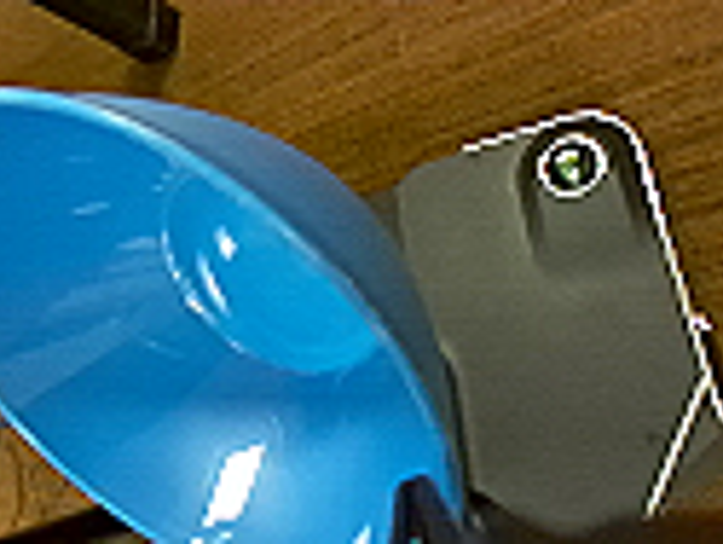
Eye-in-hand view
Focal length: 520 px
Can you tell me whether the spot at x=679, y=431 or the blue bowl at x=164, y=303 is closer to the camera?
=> The blue bowl at x=164, y=303.
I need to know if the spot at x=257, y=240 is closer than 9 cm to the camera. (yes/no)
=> No.
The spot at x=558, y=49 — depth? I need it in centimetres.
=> 57.2 cm.
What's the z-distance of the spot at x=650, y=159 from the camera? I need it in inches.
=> 19.5 in.
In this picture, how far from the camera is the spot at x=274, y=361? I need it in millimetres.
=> 196 mm.
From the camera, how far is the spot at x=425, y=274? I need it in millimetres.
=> 519 mm.
